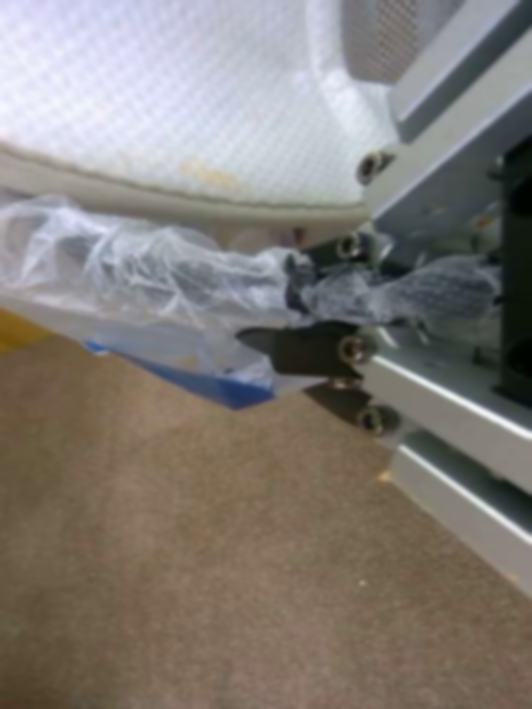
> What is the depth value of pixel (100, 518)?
539 mm
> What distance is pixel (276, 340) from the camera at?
128 mm
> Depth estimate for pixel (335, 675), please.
346 mm
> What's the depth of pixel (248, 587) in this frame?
414 mm
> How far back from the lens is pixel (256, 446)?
490 mm
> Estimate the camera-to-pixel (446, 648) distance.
324 mm
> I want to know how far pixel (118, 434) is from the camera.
599 mm
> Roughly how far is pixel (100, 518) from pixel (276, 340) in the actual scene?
520 mm
